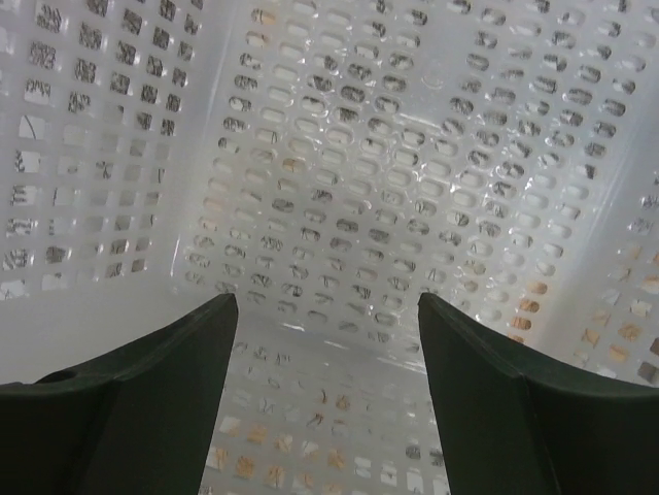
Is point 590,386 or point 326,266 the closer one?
point 590,386

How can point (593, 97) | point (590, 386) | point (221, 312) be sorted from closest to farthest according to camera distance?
point (590, 386), point (221, 312), point (593, 97)

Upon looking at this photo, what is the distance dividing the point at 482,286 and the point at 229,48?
0.16m

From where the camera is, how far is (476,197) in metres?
0.19

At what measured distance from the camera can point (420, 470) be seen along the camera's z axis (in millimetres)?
218

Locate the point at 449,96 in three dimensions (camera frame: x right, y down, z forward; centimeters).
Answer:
(5.3, -6.9, 17.9)

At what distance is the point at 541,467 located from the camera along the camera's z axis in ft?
0.21

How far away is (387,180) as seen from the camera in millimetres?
187

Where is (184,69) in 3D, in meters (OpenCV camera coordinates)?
(-0.064, -0.081, 0.178)

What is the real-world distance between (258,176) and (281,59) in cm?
5.3

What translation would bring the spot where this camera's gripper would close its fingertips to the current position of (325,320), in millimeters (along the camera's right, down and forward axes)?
(-1, 15, 54)

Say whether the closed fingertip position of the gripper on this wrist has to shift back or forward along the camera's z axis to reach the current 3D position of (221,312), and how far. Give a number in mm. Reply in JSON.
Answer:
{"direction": "back", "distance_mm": 19}

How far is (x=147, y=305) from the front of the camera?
20.2 centimetres

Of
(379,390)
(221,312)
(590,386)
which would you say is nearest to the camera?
(590,386)

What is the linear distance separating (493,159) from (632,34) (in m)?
0.07

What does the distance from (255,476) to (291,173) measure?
0.17 m

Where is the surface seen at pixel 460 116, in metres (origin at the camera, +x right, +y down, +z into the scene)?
(0.059, -0.061, 0.180)

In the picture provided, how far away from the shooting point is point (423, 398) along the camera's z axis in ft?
0.69

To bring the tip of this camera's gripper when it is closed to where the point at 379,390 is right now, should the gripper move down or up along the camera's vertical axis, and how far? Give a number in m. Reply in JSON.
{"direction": "down", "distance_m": 0.053}

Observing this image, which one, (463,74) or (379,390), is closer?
(463,74)

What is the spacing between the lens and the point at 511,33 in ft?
0.57

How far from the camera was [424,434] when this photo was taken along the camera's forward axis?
0.21 meters

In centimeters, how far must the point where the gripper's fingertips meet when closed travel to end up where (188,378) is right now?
6.0

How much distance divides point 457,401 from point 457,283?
0.10 m

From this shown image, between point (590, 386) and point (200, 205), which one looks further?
point (200, 205)

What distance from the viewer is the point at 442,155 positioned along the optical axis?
0.603 ft

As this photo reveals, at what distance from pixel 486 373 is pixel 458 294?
0.11 m
